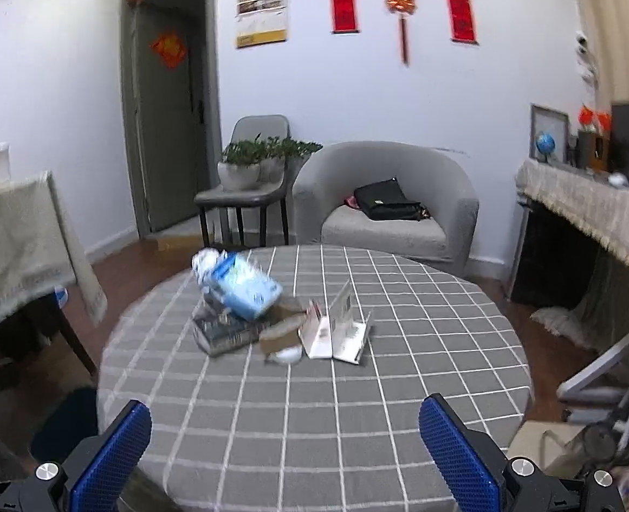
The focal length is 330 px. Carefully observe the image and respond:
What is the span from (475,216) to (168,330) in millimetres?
1085

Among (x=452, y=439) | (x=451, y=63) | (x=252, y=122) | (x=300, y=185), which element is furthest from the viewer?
(x=252, y=122)

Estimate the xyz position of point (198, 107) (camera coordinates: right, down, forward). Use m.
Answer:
(-1.049, -1.433, 2.784)

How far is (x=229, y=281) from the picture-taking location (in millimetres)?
344

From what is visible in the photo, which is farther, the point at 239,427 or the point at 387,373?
the point at 387,373

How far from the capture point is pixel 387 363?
0.302 meters

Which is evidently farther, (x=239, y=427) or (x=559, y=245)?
(x=559, y=245)

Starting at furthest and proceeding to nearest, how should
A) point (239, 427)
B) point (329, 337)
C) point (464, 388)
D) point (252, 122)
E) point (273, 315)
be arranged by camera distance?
point (252, 122) → point (273, 315) → point (329, 337) → point (464, 388) → point (239, 427)

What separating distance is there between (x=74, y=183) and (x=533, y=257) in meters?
2.730

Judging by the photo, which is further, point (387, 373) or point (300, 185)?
point (300, 185)

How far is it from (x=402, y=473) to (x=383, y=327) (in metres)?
0.188

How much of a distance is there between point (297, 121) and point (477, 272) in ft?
4.323

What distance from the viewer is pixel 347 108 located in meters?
1.682

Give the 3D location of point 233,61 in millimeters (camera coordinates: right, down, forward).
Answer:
(-457, -1207, 1742)

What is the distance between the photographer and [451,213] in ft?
3.823

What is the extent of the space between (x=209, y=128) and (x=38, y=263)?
2743 millimetres

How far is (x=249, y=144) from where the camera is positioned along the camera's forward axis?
1563 mm

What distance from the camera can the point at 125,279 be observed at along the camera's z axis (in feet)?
5.651

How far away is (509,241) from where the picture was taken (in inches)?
64.44

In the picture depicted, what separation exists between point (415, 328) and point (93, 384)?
109.5cm

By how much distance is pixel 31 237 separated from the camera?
577 mm

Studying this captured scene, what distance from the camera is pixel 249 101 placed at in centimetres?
181.4

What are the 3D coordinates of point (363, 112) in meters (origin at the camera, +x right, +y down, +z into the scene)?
(0.271, -0.779, 1.665)
